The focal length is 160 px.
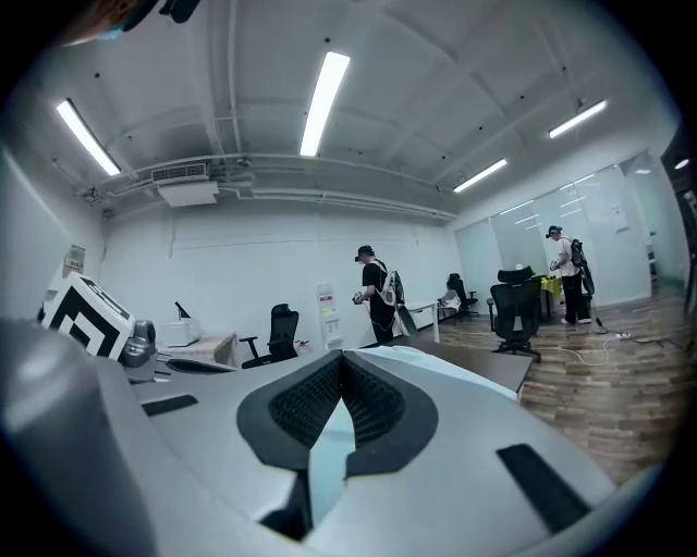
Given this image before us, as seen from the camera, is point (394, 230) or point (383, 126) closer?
point (383, 126)

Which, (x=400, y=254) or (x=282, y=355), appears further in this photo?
(x=400, y=254)

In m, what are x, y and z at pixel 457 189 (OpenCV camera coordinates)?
(2.246, -1.646, 2.690)

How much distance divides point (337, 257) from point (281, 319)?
1436 mm

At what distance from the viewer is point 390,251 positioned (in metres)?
3.356

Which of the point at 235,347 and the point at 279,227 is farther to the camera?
the point at 279,227

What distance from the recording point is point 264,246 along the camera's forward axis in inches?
98.78

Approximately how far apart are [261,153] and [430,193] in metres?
3.975

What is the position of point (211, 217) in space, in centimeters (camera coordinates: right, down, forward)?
(-222.3, -93.7, 225.4)

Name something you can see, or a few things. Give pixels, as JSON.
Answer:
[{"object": "cloth", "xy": [326, 446]}, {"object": "table", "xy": [491, 368]}]

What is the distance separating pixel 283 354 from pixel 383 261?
2.455 metres

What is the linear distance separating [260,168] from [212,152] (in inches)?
30.45

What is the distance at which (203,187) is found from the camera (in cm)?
172.1

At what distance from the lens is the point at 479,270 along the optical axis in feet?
11.375

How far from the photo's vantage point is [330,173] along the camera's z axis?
2.702 meters

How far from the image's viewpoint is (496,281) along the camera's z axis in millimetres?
3069

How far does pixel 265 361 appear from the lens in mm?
1677

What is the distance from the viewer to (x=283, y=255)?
260.1cm
